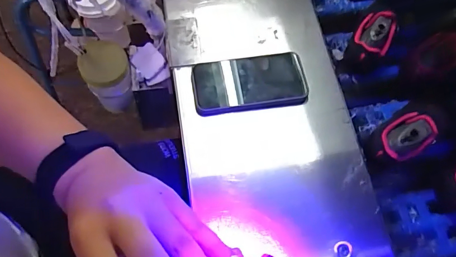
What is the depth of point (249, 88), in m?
0.53
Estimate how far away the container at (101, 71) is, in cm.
62.4
